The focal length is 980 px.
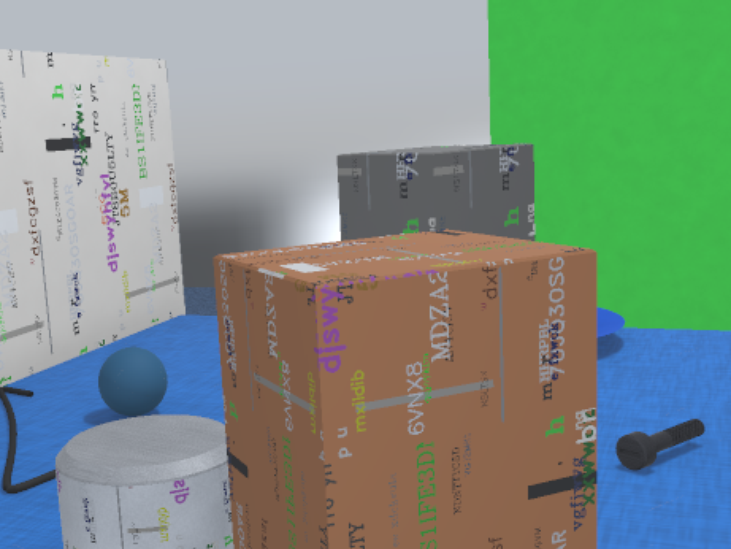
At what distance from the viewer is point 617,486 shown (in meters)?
0.612

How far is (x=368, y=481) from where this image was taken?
22.9 cm

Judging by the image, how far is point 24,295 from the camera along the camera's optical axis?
929 mm

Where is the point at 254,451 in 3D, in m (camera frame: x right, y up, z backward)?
(-0.030, -0.048, -0.264)

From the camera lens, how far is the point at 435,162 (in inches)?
18.96

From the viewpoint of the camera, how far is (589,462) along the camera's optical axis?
26.0 centimetres

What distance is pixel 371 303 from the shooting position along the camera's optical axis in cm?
22.4

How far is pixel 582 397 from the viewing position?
0.256 meters

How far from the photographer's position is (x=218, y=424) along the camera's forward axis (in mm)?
355

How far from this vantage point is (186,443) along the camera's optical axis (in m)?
0.334
